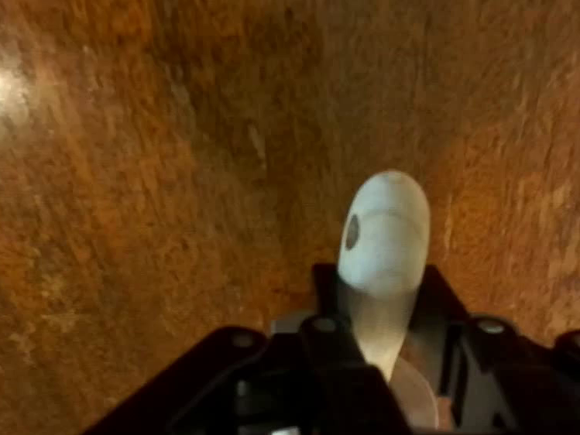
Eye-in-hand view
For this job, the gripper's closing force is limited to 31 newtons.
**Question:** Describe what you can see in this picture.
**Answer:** A black gripper is around a pale, rounded object with a dark spot on its side, above a brown wooden surface.

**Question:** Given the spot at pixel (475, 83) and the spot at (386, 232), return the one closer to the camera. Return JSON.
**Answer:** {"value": "spot at (386, 232)"}

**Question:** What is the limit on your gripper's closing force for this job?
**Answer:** 31 newtons

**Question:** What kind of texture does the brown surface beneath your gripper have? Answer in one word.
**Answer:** Woodgrain

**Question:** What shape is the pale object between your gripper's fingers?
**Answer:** It is elongated with a rounded end.

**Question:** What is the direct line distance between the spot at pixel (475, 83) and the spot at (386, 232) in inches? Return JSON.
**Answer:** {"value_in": 2.9}

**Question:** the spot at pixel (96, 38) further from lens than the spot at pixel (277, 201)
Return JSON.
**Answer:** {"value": false}

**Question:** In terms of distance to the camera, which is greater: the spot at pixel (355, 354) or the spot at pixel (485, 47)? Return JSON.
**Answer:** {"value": "spot at pixel (485, 47)"}

